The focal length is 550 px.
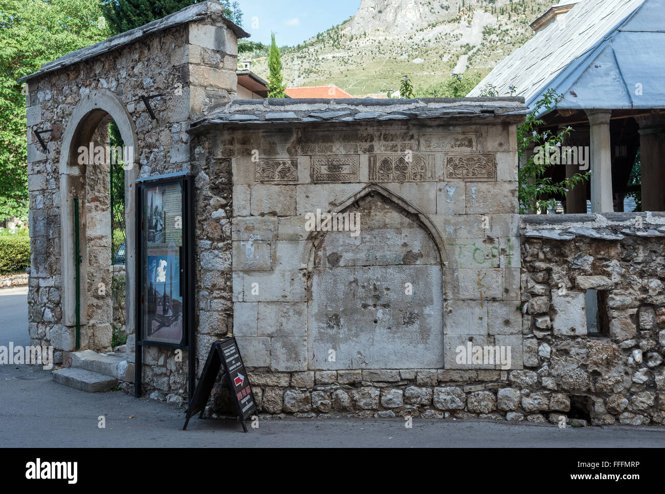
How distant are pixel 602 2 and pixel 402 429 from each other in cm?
1106

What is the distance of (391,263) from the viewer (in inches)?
219

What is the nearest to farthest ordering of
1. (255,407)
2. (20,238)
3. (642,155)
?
(255,407)
(642,155)
(20,238)

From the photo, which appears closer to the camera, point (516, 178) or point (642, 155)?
point (516, 178)

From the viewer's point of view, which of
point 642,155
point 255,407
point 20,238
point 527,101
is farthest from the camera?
point 20,238

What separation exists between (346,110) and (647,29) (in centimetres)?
677

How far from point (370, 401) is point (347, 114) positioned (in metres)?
2.82

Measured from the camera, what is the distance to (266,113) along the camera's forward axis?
5.46m

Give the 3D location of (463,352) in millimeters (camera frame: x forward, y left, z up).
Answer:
(5438, -1286, -1038)

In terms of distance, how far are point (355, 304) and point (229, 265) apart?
1332 mm

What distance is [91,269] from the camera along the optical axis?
7.86 metres

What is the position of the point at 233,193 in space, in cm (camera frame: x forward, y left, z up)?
(557, 100, 53)

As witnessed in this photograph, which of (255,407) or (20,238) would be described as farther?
(20,238)

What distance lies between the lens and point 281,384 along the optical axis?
5.51 metres

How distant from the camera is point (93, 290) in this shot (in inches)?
309

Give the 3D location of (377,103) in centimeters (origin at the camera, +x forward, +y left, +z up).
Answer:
(548, -44, 141)

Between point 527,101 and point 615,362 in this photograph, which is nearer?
point 615,362

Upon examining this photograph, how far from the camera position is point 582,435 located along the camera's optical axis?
16.6 ft

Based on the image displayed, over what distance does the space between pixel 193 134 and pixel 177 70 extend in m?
0.81

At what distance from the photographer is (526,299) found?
17.9 ft

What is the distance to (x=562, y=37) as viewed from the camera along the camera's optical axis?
12508 mm

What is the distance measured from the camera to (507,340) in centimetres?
542

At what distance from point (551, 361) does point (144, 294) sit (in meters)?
4.45
